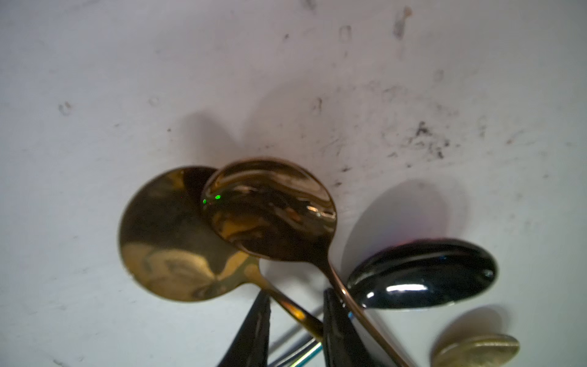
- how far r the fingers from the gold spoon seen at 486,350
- 10.4 cm
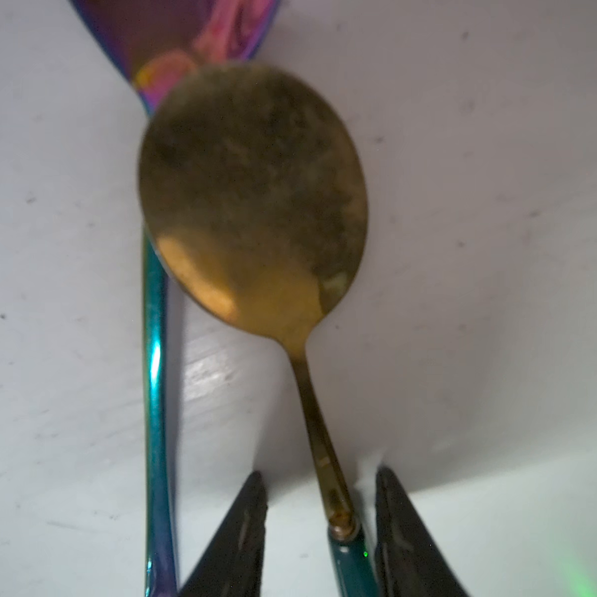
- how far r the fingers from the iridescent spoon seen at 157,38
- 10.1 cm
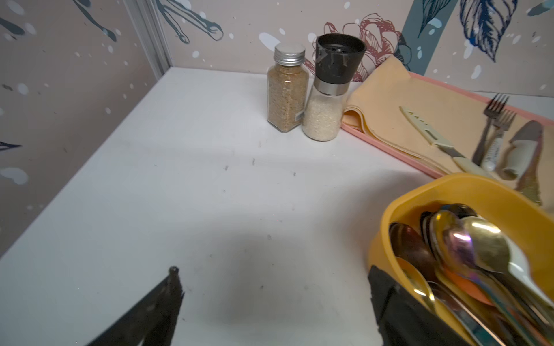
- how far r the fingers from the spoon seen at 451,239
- 19.3 cm
